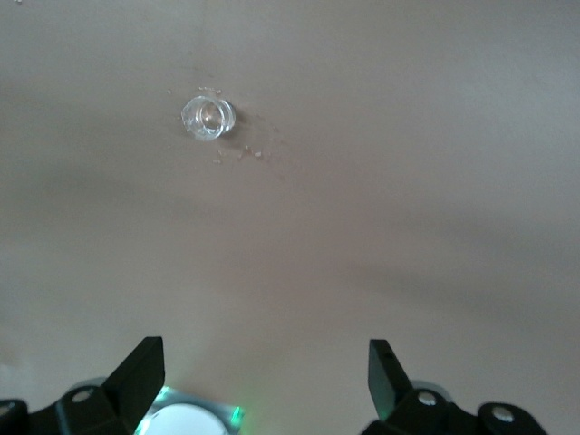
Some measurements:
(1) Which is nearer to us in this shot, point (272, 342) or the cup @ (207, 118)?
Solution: The cup @ (207, 118).
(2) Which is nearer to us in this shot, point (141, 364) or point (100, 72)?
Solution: Point (141, 364).
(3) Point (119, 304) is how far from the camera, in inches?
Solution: Around 22.3 inches.
